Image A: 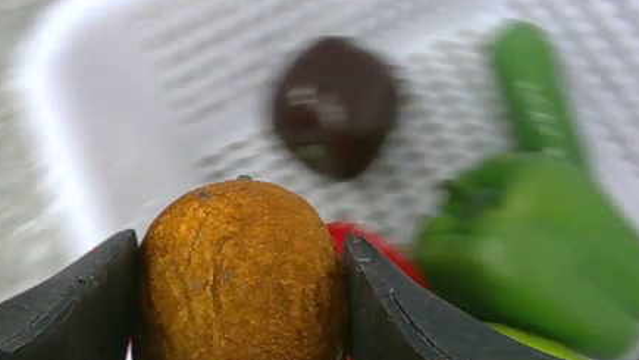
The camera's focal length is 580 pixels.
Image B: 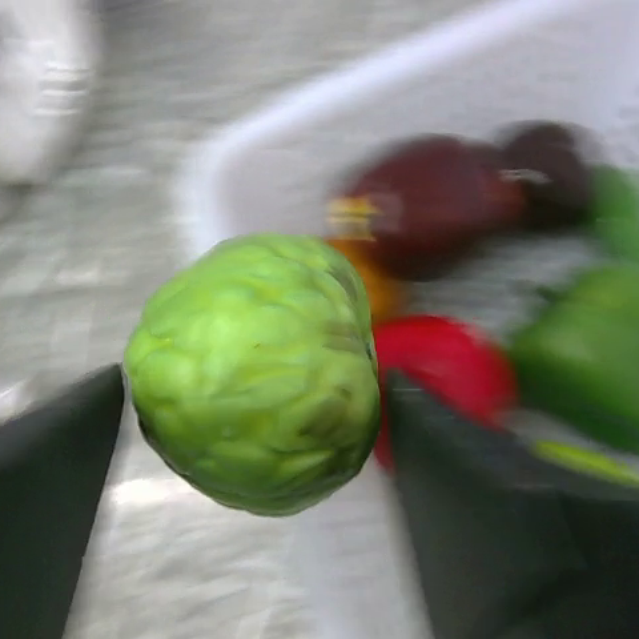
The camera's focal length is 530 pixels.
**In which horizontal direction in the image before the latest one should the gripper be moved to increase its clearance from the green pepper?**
Left

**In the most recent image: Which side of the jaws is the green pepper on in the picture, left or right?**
Right

